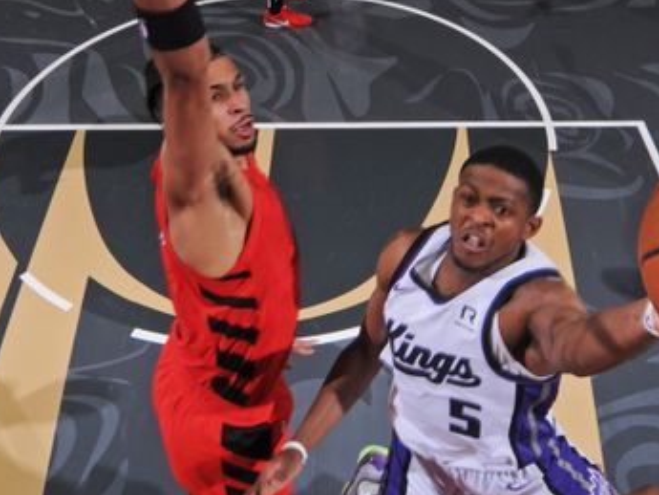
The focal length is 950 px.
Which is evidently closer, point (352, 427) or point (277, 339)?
point (277, 339)

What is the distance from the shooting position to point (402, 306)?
2.91 meters

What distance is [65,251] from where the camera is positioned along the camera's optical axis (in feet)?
17.1

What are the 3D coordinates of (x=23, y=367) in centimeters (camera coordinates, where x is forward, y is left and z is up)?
(455, 145, -57)

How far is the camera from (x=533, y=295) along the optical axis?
8.80 ft

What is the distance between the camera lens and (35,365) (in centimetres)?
456

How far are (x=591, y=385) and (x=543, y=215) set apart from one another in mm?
1185

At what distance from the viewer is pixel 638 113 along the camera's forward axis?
20.4 feet

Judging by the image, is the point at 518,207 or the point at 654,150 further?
the point at 654,150

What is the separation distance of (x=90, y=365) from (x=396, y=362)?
83.3 inches

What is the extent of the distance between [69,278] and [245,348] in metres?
2.57

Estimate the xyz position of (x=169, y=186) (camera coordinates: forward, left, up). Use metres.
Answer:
(2.26, 0.38, 0.15)

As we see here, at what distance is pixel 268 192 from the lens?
2678 mm

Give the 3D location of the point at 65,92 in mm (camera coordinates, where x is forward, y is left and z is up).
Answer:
(6496, 1825, 1073)

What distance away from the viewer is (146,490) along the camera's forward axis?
13.3 ft

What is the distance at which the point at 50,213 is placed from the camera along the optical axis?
17.9ft

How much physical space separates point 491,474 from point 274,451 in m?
0.68

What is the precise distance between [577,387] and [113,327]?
225cm

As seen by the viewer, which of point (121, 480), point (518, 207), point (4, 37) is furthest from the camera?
point (4, 37)

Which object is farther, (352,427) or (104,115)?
(104,115)

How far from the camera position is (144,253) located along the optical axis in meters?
5.20

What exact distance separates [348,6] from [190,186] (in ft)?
18.2

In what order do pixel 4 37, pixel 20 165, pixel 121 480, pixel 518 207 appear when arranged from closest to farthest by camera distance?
pixel 518 207
pixel 121 480
pixel 20 165
pixel 4 37
